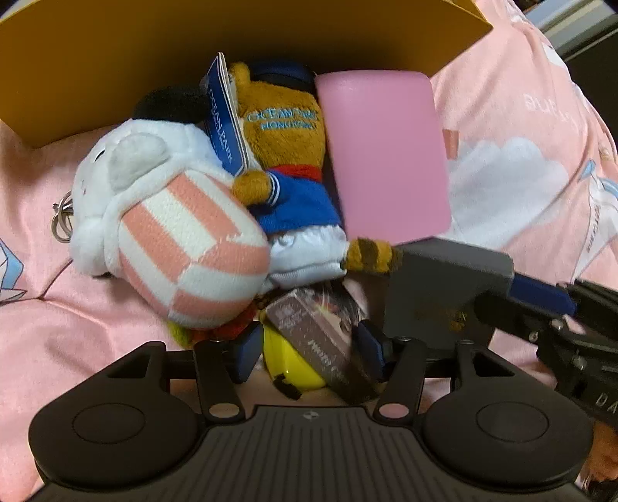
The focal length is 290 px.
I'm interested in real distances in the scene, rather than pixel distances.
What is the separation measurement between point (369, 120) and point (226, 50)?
8.5 centimetres

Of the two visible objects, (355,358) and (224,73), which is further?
(355,358)

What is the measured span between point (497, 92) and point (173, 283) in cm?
26.4

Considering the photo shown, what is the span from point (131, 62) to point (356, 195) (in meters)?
0.138

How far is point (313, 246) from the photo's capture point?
0.131 metres

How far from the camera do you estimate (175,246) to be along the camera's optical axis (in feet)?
0.287

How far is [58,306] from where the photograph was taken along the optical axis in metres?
0.124

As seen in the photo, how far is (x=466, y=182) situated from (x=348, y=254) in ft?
0.417

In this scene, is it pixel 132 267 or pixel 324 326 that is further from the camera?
pixel 324 326

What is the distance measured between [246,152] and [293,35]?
7.1cm

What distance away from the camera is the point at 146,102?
104 millimetres

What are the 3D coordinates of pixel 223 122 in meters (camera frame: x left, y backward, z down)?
(0.036, -0.114, -0.060)

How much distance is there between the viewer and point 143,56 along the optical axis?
10.0cm

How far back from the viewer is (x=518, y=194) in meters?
0.183

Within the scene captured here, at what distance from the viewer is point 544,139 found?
16.7 centimetres

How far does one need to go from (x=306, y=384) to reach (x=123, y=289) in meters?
0.110

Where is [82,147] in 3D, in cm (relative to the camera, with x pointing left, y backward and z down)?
(13.9, -13.2, -7.0)

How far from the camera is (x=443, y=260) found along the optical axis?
0.133 metres

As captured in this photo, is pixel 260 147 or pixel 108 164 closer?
pixel 108 164

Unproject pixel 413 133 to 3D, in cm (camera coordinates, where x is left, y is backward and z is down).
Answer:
(-6.2, -15.1, -7.4)

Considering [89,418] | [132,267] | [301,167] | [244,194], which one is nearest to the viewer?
[89,418]

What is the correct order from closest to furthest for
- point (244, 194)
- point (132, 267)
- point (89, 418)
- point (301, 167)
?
point (89, 418), point (132, 267), point (244, 194), point (301, 167)

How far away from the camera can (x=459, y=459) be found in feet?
0.138
